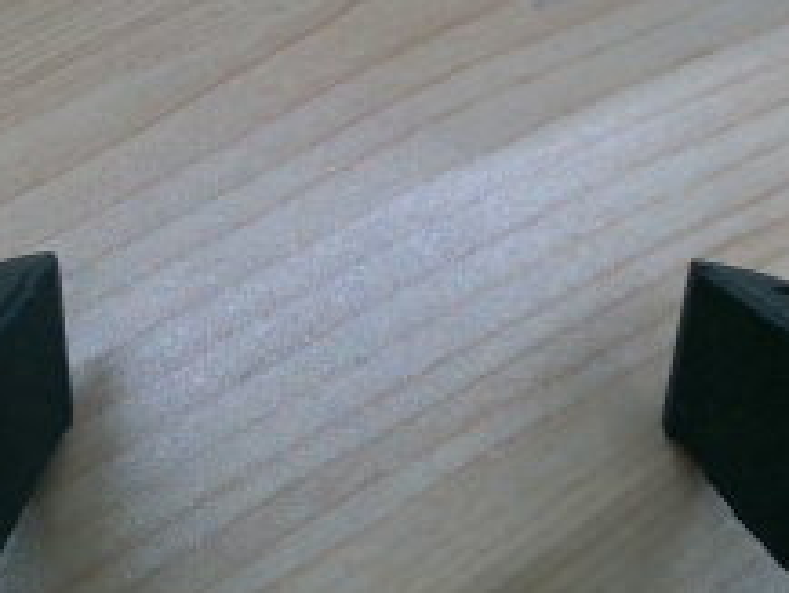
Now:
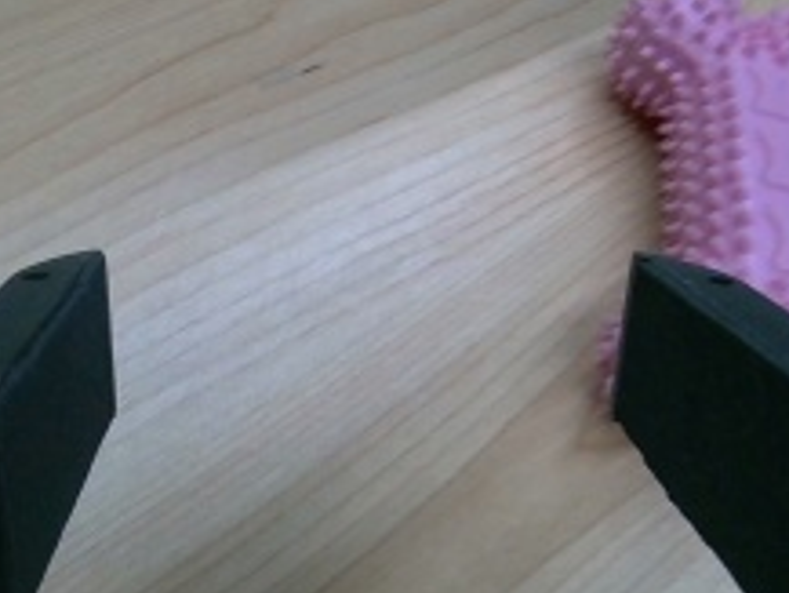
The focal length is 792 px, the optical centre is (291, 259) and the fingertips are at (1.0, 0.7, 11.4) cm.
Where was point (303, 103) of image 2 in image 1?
[596, 28]
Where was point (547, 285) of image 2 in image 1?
out of view
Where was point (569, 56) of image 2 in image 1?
out of view
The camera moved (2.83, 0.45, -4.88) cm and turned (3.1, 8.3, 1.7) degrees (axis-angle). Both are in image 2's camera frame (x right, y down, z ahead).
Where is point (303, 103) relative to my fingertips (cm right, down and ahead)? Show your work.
Match in image 1: (596, 28)
Lens distortion: small
With the camera's turn undone = (596, 28) rotated by (-3.1, -8.3, -1.7) degrees = (461, 76)
Parallax in x = 461 - 303 = 158 px
Pixels from centre = 461 - 291 = 170 px
Depth = (focal length * move right - pixels from centre * move ahead) / parallax = (792 * 2.83 - 170 * (-4.88)) / 158 = (2241.36 - (-829.6)) / 158 = 3070.96 / 158 = 19.4 cm
Right of the camera = (x - centre x) * depth / focal length = (303 - 291) * 19.4 / 792 = 0.3 cm
Down from the camera = (y - centre y) * depth / focal length = (103 - 259) * 19.4 / 792 = -3.8 cm
Offset = (right, down, depth) - fingertips = (0.3, -3.8, 19.4) - (1.0, 0.7, 11.4) = (-0.7, -4.5, 8.0) cm
Is that point where the fingertips would close? no
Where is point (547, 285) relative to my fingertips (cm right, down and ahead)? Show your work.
Match in image 1: out of view, so can't triangulate
Estimated depth ≈ 17.1 cm
Right of the camera = (x - centre x) * depth / focal length = (547 - 291) * 17.1 / 792 = 5.5 cm
Down from the camera = (y - centre y) * depth / focal length = (285 - 259) * 17.1 / 792 = 0.6 cm
Offset = (right, down, depth) - fingertips = (5.5, 0.6, 17.1) - (1.0, 0.7, 11.4) = (4.5, -0.1, 5.7) cm
Is that point where the fingertips would close? no
